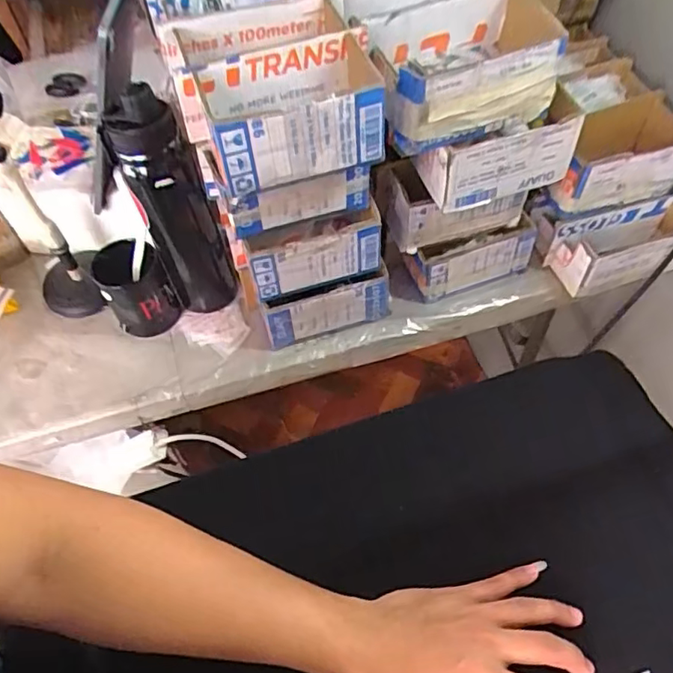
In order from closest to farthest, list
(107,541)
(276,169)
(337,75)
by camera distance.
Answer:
(107,541) < (276,169) < (337,75)

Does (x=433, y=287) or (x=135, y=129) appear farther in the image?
(x=433, y=287)

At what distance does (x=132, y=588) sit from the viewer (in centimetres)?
32.7

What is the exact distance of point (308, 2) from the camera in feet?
1.976

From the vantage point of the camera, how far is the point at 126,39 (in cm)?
79.9

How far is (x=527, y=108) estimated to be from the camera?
0.598 m

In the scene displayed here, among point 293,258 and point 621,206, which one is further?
point 621,206

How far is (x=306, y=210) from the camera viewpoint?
63.8 centimetres

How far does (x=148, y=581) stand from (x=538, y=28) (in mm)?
655

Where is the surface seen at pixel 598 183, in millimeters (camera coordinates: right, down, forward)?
(311, -178, 710)

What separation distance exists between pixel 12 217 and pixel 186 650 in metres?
0.701

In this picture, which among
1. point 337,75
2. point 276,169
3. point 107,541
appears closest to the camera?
point 107,541

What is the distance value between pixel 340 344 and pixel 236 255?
0.557 feet

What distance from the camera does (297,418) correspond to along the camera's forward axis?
800 mm

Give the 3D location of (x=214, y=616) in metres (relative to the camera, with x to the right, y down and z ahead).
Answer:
(-0.075, 0.172, 0.342)

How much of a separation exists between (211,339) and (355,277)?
20.8 centimetres

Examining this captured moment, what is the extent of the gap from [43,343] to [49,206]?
18.4 cm

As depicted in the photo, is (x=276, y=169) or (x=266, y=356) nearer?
(x=276, y=169)

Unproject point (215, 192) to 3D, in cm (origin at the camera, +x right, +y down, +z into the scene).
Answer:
(-13.3, -15.5, 66.4)

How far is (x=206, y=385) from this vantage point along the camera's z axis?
726mm

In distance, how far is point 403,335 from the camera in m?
0.766

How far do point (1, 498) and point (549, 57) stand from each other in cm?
56.6

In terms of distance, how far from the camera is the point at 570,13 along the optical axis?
79.6 centimetres
